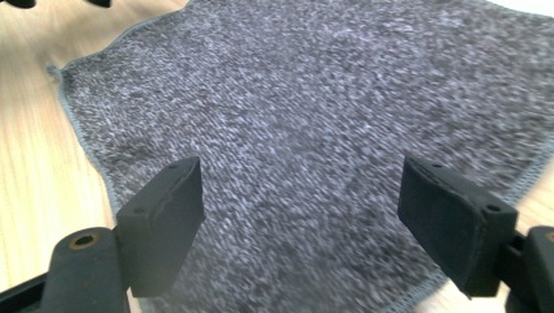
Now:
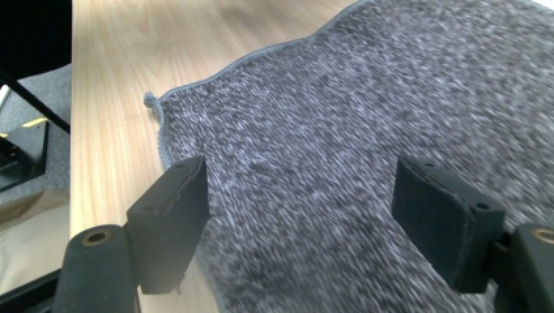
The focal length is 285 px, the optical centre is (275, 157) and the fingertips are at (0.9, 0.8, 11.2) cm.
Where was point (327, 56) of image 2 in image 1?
[192, 19]
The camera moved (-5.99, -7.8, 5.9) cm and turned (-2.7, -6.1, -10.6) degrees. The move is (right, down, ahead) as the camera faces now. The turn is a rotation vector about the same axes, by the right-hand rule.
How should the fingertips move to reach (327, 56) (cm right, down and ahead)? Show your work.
In image 1: (192, 19)
Lens distortion: small
Corrected for the turn = (192, 19) rotated by (2.7, 6.1, 10.6) degrees = (250, -5)
Shift in x = 250 - 327 = -77 px
Pixels from centre = 250 - 275 = -25 px
Depth = (focal length × move right - pixels from centre × move ahead) / shift = (285 × (-5.99) - (-25) × 5.9) / (-77) = (-1707.15 - (-147.5)) / (-77) = -1559.65 / (-77) = 20.3 cm
Right of the camera = (x - centre x) × depth / focal length = (327 - 275) × 20.3 / 285 = 3.7 cm
Down from the camera = (y - centre y) × depth / focal length = (56 - 157) × 20.3 / 285 = -7.2 cm
From the fingertips = (right, down, depth) - fingertips = (3.7, -7.2, 20.3) - (0.9, 0.8, 11.2) = (2.8, -8.0, 9.1) cm
Between the fingers? no
